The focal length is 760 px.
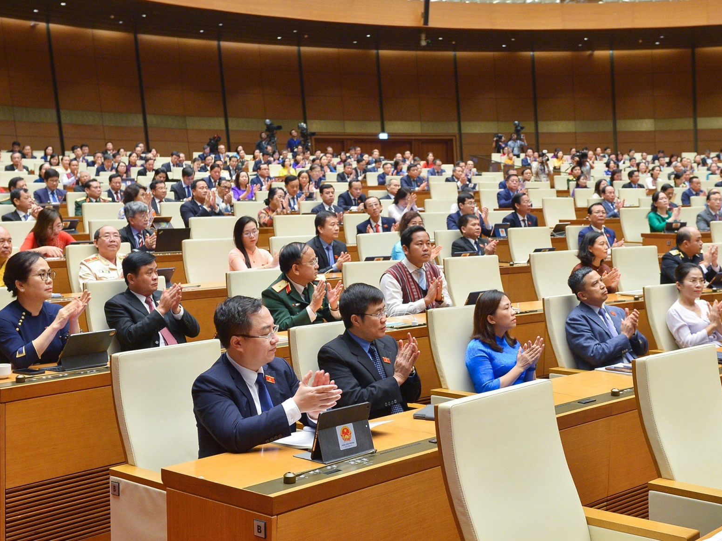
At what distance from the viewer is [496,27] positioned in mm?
14178

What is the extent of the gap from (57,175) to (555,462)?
6.61 metres

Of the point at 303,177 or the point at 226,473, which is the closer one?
the point at 226,473

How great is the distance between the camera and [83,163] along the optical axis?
395 inches

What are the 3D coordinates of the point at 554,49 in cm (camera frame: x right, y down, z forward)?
(429, -491, 1666)

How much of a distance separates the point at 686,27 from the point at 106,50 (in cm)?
1097

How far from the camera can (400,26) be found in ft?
45.3

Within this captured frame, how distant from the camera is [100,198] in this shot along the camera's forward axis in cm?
697

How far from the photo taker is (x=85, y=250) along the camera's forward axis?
436cm

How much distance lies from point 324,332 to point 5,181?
24.4 ft

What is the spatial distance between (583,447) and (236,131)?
46.7 ft

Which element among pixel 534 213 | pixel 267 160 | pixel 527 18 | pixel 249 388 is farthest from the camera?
pixel 527 18

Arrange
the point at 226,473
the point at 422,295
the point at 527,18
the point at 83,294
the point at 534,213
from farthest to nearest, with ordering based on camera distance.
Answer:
1. the point at 527,18
2. the point at 534,213
3. the point at 422,295
4. the point at 83,294
5. the point at 226,473

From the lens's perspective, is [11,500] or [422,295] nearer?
[11,500]

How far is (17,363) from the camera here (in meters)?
2.74

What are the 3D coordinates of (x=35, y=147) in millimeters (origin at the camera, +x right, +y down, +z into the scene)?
(-5751, -2180, 13739)

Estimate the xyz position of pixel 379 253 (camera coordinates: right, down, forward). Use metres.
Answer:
(0.13, -0.12, 5.30)

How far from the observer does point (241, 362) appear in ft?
6.82

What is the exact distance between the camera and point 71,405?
8.42ft

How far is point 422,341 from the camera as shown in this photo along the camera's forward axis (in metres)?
3.43

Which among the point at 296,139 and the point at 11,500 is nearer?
the point at 11,500

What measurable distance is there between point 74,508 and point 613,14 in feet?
46.1

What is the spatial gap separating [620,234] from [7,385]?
6054 millimetres
